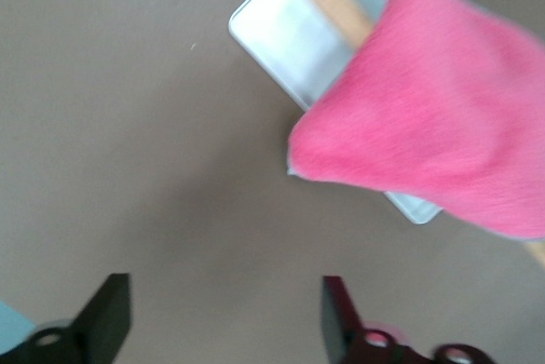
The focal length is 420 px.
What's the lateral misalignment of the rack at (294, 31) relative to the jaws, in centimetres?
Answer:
4.0 right
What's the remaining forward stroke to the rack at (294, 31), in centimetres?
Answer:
15.9
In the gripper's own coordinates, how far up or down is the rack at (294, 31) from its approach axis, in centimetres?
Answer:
12.4 up
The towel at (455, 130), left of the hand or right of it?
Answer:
right
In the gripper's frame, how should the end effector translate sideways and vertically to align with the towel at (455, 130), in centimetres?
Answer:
11.0 right / 6.0 up
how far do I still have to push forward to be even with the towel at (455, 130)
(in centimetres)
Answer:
4.8
